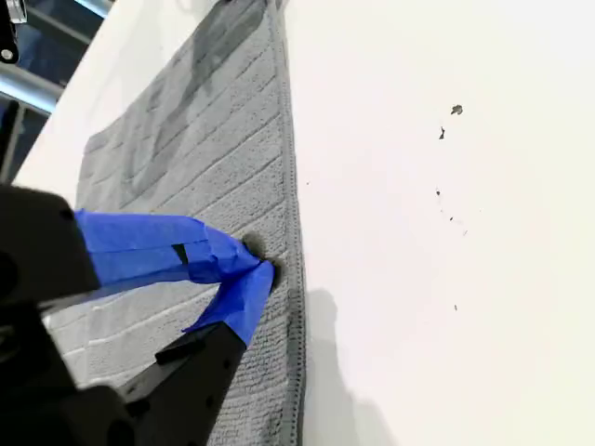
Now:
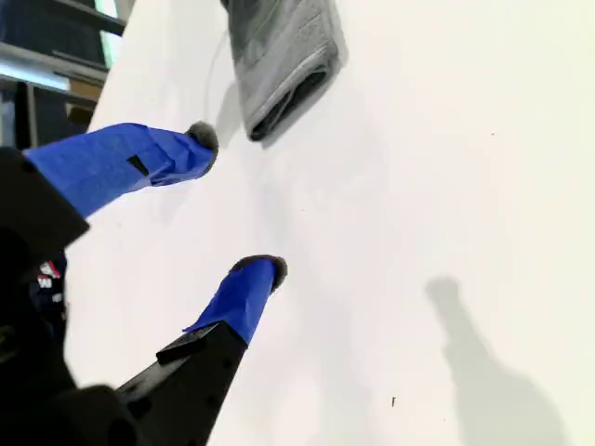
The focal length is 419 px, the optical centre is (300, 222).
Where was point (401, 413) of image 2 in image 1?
out of view
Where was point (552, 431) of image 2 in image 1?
out of view
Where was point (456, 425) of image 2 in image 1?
out of view
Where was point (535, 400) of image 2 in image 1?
out of view
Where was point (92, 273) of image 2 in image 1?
out of view
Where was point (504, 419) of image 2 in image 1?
out of view
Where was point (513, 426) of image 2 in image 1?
out of view
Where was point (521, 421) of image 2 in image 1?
out of view
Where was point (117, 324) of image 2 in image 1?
out of view
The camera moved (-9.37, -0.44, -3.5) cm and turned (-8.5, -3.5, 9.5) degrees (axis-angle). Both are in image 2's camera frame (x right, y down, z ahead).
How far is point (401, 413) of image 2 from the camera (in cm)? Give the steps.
Match in image 1: out of view, so can't triangulate
Estimated depth ≈ 23.9 cm
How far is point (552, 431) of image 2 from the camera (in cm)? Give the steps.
Match in image 1: out of view, so can't triangulate
Estimated depth ≈ 18.0 cm
